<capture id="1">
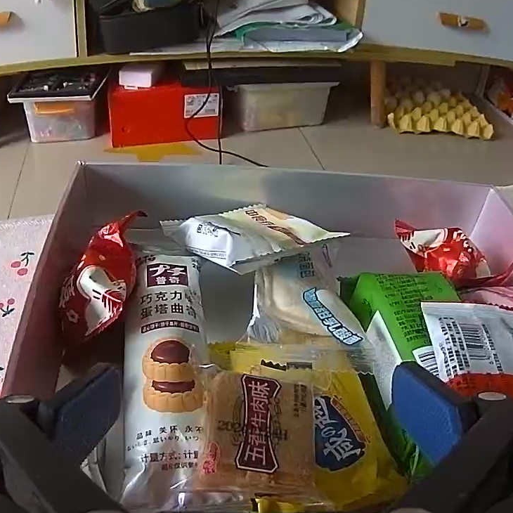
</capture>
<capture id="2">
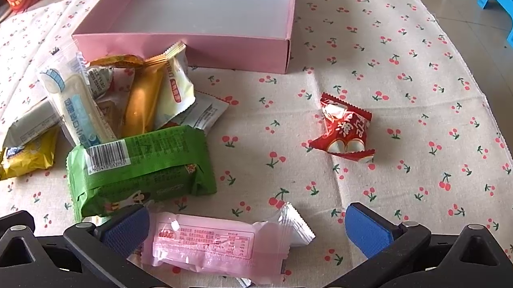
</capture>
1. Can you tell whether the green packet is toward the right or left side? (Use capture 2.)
Left
